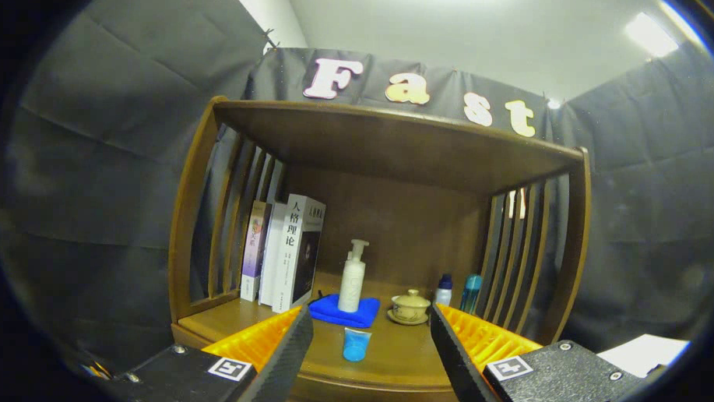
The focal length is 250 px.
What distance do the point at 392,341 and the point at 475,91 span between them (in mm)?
1757

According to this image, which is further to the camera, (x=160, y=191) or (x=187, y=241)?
(x=160, y=191)

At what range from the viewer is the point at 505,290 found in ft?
1.367

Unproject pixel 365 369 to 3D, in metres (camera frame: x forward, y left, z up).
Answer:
(0.282, -0.008, -0.270)

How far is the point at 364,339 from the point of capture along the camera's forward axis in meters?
0.329

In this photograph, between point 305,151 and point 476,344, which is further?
point 305,151

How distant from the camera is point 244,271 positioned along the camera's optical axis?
463mm

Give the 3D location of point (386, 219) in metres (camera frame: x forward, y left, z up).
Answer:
(0.629, -0.073, -0.052)

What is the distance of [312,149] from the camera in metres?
0.488

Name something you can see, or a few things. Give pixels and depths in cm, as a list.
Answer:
- folded blue cloth [364,315]: 47.0 cm
- countertop [395,365]: 30.0 cm
- saucer [407,320]: 46.5 cm
- small blue cup [355,344]: 31.8 cm

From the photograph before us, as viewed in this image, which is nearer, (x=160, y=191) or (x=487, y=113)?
(x=160, y=191)

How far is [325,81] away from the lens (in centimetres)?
157.1

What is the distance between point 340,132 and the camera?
379 millimetres

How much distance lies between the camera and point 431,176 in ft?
1.795

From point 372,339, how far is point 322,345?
3.86 inches

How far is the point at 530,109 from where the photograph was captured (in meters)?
1.376

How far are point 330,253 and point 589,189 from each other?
57.2cm

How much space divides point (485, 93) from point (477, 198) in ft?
4.365
